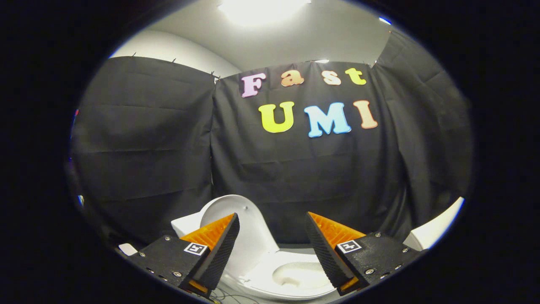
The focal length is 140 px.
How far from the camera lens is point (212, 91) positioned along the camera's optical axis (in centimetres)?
128.6

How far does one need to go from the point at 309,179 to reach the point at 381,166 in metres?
0.67

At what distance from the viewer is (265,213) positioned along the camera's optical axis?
1.13 meters

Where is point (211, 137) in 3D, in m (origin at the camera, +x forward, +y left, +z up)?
(1.241, 0.613, 0.187)

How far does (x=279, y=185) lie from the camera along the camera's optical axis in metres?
1.11

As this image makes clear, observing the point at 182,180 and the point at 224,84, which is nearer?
the point at 182,180

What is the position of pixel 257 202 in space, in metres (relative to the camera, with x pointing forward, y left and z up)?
(1.151, 0.147, -0.501)

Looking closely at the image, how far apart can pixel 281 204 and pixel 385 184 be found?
971 mm

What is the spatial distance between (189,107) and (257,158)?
843mm

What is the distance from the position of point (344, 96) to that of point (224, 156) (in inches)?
50.26

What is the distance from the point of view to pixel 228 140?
1.18 m

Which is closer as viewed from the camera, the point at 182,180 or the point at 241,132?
the point at 182,180

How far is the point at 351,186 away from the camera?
971mm

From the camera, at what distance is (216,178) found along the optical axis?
117.9 centimetres

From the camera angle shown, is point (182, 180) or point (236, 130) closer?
point (182, 180)

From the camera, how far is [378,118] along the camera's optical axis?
910 millimetres

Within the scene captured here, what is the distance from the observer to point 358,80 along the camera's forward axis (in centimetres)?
97.1

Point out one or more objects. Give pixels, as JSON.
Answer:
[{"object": "white toilet", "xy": [291, 274]}, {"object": "white tank", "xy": [183, 226]}, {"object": "bright ceiling light", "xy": [259, 8]}]
